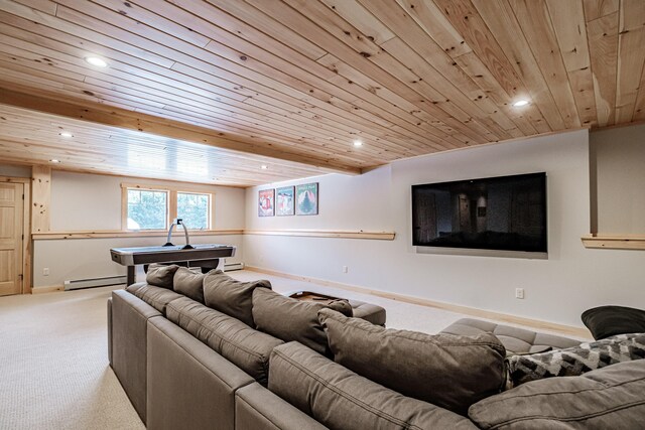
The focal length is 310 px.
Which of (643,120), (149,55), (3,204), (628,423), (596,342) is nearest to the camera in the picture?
(628,423)

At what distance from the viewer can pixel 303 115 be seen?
2820mm

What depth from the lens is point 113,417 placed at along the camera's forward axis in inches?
76.4

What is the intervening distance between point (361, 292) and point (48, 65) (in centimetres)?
461

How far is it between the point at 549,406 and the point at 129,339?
2.28 meters

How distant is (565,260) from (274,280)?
15.7 feet

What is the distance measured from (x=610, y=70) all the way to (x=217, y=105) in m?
2.85

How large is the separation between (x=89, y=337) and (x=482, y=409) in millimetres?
3845

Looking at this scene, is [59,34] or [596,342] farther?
[59,34]

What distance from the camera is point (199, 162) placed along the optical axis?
15.2 ft

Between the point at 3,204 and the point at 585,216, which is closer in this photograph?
the point at 585,216

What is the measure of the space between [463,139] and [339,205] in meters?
2.61

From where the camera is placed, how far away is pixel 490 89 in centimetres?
229

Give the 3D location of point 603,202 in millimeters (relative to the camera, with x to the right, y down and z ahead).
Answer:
(2982, -128, 3266)

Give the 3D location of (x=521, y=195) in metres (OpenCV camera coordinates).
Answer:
(2.31, -0.22, 3.56)

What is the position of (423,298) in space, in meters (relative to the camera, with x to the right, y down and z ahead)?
(1.45, 1.20, 4.41)

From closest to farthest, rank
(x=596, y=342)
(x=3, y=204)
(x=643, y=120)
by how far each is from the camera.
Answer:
(x=596, y=342) → (x=643, y=120) → (x=3, y=204)

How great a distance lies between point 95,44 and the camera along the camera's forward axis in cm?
172

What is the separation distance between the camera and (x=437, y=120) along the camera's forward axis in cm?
296

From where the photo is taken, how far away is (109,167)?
5.14 meters

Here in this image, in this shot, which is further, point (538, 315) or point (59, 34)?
point (538, 315)

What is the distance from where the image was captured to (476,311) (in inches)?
154

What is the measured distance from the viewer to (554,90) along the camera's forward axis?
2330 millimetres
